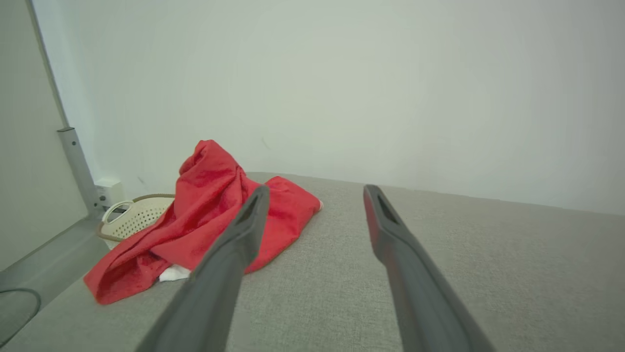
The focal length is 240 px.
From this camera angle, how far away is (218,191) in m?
0.329

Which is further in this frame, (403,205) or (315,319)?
(403,205)

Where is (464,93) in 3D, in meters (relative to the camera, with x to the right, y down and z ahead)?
(0.354, -0.173, 0.538)

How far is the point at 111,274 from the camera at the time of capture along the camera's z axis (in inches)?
9.59

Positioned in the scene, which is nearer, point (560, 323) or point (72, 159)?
point (560, 323)

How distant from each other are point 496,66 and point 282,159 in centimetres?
55.2

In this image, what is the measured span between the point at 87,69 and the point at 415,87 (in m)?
0.938

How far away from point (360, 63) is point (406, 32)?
11.7 cm

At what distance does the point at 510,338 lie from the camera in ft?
0.641

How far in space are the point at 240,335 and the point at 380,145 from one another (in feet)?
1.695

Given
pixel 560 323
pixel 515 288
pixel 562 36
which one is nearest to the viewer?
pixel 560 323

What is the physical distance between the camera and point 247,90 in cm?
63.1

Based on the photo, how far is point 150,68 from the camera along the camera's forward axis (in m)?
0.657

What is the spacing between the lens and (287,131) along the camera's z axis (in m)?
0.648

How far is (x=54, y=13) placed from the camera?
0.610 m

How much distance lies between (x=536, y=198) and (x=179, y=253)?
0.790 meters

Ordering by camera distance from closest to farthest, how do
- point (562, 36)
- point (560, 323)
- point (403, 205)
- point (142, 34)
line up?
point (560, 323) → point (403, 205) → point (562, 36) → point (142, 34)

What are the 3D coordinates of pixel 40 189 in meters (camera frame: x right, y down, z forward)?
(-0.741, 0.059, 0.623)

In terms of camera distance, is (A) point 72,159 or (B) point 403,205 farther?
(A) point 72,159

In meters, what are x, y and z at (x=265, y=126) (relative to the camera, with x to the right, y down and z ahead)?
(-0.121, -0.114, 0.656)

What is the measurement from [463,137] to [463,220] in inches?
11.84

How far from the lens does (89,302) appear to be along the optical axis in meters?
0.237

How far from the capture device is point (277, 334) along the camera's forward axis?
0.672ft
